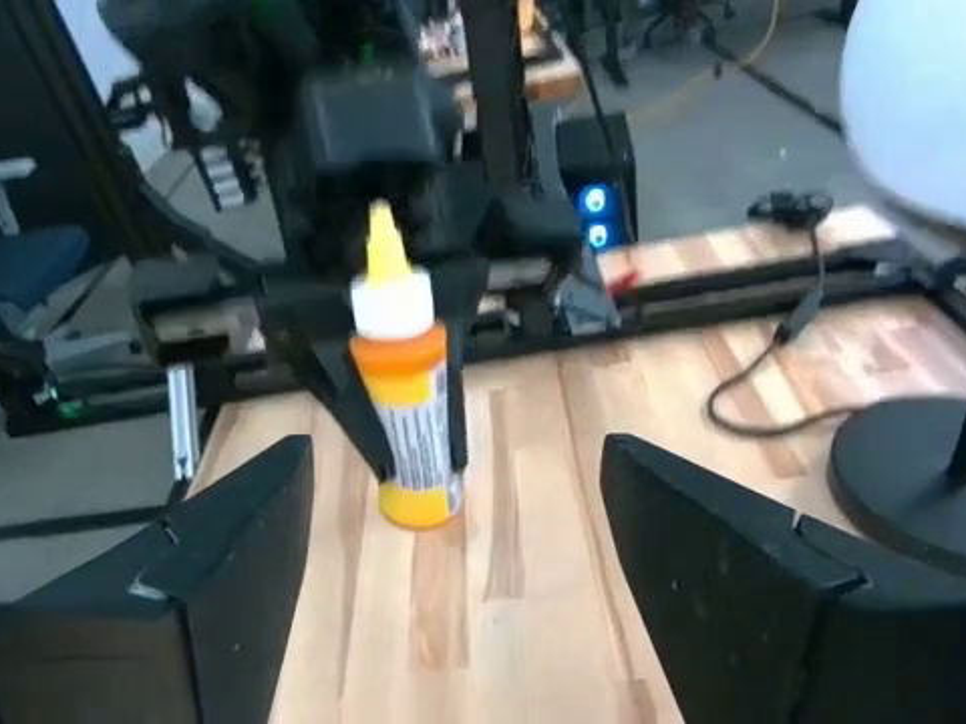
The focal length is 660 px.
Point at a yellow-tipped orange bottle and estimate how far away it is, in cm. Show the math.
Position in the image: (401, 338)
Endpoints: (359, 369), (445, 360)
Size in the image = sqrt((445 - 359)**2 + (369 - 360)**2) = 86 px
Real size ~ 2.9 cm
Depth = focal length * real size / size in the image = 660 * 2.9 / 86 = 22.3 cm
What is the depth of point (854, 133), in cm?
32.1
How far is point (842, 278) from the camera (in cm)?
64.7
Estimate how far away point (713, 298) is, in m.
0.67
